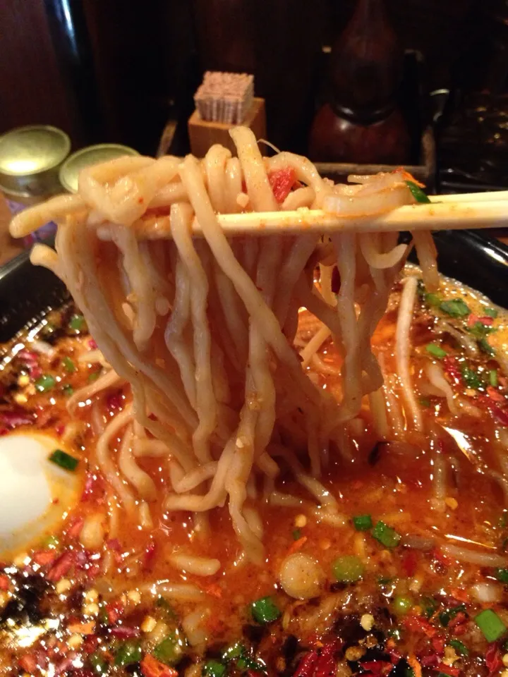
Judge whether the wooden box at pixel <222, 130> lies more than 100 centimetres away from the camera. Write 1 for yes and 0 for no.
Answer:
0
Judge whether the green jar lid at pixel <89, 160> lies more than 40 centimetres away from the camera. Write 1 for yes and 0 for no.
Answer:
1
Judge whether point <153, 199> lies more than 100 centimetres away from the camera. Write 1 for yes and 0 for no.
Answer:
0
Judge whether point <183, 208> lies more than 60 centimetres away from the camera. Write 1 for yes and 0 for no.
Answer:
0
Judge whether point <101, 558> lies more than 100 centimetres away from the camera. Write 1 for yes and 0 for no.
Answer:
0
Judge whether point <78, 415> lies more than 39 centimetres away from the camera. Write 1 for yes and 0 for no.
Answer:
1
